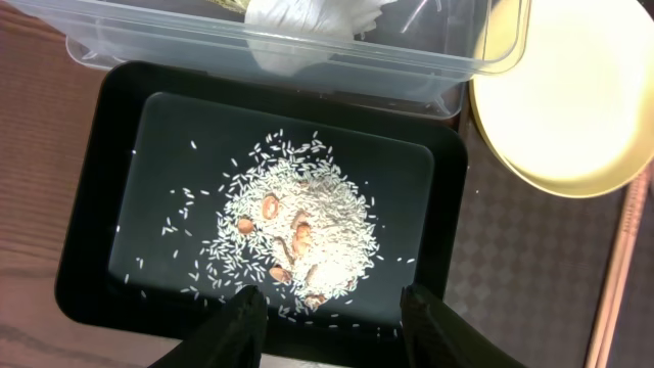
Depth-wise, of the dark brown serving tray located at 512,267 and the black tray located at 102,153, the nearer is the black tray.
Seen from the camera, the yellow plate located at 572,102 lies at a depth of 291 mm.
From the lens, the point at 511,23 is about 190 mm away.
